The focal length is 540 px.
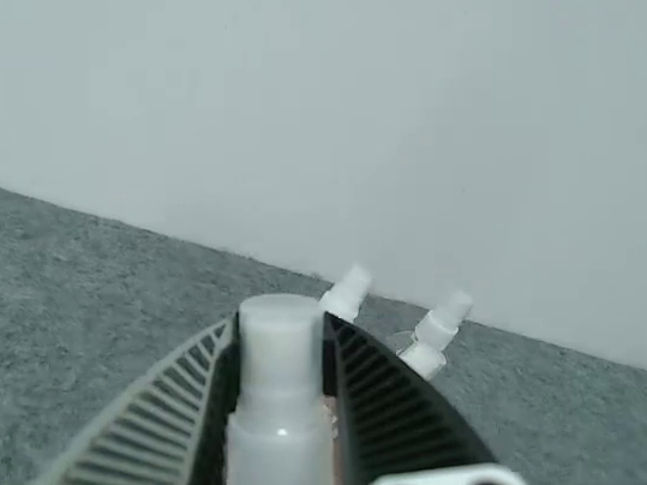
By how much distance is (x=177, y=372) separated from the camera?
103mm

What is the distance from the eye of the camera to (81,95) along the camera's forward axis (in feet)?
1.38

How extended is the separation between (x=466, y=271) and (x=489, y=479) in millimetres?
497

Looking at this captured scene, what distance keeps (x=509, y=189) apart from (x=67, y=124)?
389 millimetres

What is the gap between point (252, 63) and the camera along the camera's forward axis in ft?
1.39

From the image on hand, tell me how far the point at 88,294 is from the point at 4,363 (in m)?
0.07

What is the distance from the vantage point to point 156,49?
1.344 ft

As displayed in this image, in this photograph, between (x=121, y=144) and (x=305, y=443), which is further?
(x=121, y=144)

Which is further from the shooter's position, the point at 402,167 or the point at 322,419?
the point at 402,167

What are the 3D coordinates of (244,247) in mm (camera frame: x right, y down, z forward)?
(-74, 5, 505)

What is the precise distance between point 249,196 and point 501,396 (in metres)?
0.28

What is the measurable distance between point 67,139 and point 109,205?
2.49 inches

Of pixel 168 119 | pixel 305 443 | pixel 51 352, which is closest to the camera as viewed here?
pixel 305 443

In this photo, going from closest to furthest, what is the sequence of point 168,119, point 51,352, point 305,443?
point 305,443 → point 51,352 → point 168,119

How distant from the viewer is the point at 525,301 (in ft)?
1.93

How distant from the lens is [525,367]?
20.90 inches

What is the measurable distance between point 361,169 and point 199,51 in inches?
6.58

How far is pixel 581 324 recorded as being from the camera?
0.61 m

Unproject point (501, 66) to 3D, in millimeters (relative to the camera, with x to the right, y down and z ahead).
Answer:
(146, -144, 448)

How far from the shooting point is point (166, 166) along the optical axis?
0.46 m

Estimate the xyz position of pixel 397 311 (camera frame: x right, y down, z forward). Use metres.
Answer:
(0.074, 0.069, 0.539)

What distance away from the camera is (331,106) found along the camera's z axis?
0.45 meters

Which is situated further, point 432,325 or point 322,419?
point 432,325
